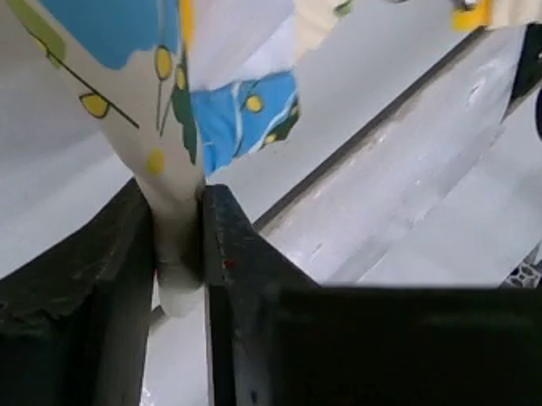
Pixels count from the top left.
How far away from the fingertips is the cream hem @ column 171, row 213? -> 1.9 cm
